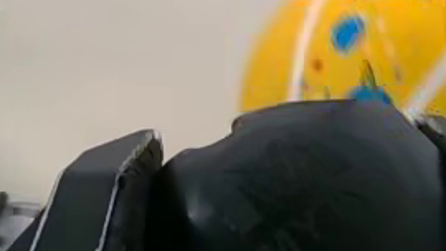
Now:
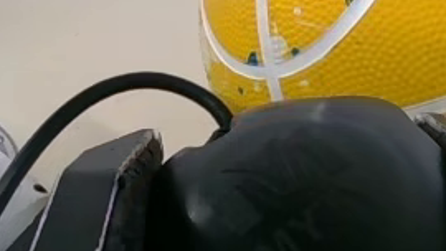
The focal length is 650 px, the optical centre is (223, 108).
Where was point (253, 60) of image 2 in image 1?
hidden
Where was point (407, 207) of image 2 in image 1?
on the gripper
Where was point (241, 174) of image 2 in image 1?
on the gripper
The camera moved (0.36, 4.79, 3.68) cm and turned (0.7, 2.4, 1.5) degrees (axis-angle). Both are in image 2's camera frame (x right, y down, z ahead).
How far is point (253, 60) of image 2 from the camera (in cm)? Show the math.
Match in image 1: hidden, so can't triangulate
Depth ~ 22.4 cm
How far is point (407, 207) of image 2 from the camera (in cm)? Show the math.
Match in image 1: it moves with the camera, so can't triangulate
Depth ~ 7.4 cm
